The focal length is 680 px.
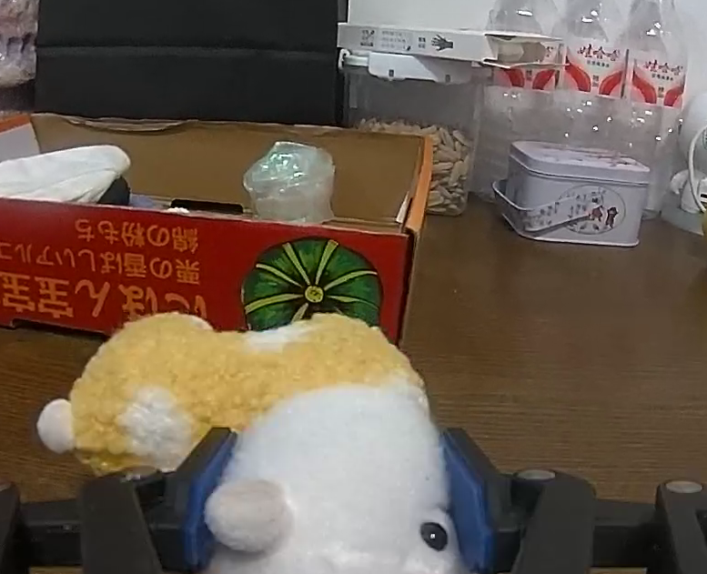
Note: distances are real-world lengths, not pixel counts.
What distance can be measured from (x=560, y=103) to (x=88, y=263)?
0.419 m

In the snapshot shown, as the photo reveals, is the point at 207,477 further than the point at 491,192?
No

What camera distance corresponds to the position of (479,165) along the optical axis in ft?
1.840

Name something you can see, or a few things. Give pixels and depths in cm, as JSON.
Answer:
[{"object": "tin", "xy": [579, 192], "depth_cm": 48.3}, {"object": "box", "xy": [65, 265], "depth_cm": 29.0}]

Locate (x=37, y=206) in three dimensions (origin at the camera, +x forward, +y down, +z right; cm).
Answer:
(27.8, -3.6, -14.1)

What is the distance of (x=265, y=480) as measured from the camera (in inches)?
4.32

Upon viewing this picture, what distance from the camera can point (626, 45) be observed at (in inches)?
20.96

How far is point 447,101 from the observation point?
0.500 m

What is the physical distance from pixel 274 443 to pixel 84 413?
0.064 meters

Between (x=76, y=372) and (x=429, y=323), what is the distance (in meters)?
0.181

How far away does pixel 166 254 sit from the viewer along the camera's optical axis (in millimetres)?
280

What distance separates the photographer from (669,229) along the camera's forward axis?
556 mm

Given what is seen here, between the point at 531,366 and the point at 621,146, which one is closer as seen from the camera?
the point at 531,366

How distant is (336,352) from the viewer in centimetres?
16.1

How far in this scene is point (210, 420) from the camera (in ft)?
0.506

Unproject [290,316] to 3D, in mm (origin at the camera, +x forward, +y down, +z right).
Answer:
(283, 12, -26)

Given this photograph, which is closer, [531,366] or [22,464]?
[22,464]

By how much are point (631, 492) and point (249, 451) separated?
17.1 cm
